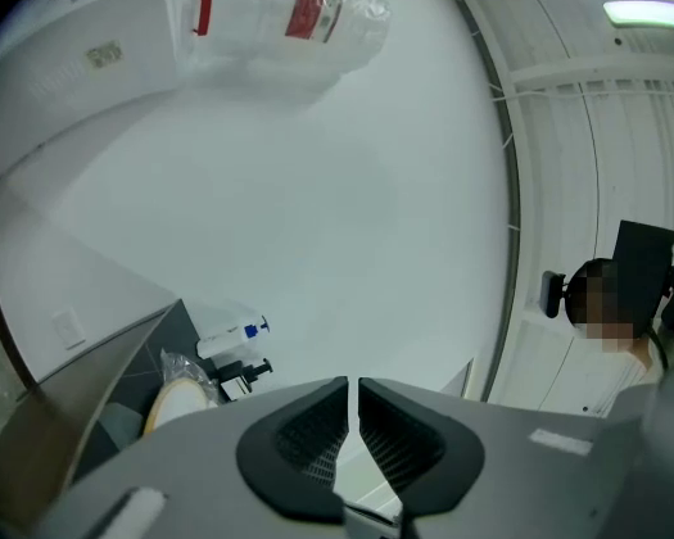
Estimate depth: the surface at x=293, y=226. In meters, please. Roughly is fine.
The depth is 0.49 meters.
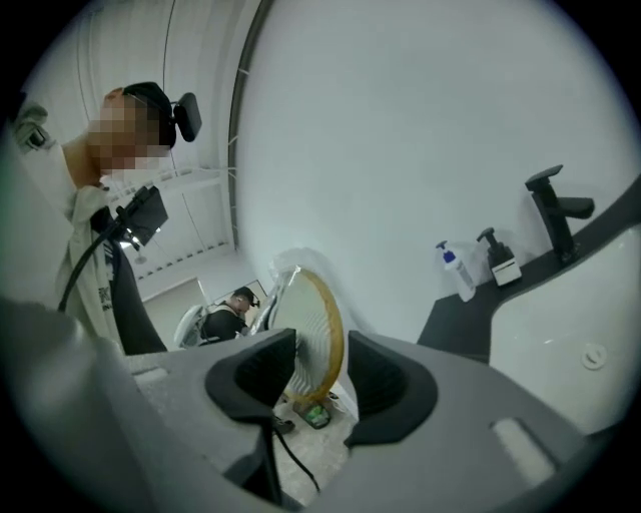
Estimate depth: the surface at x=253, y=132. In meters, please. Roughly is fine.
The depth is 0.93 meters.
